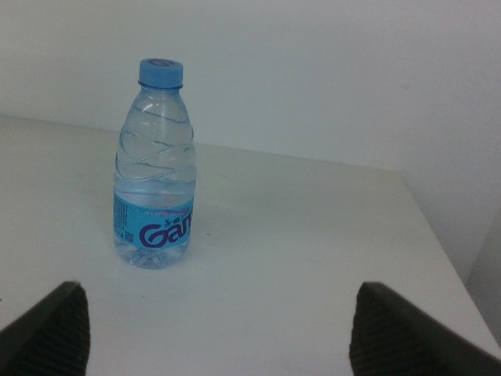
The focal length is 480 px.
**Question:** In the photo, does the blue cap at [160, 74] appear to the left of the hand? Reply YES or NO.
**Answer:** YES

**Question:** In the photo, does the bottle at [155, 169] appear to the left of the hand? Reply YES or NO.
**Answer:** YES

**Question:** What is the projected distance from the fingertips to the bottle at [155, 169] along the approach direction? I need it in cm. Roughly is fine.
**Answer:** 24 cm

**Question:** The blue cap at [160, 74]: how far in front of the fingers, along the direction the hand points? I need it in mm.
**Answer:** 250 mm

